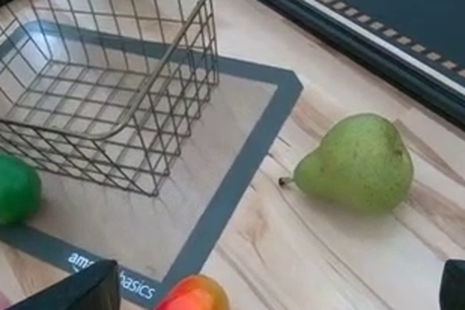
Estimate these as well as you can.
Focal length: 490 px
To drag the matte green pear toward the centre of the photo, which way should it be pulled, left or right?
Left

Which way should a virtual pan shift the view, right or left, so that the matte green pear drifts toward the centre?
Right

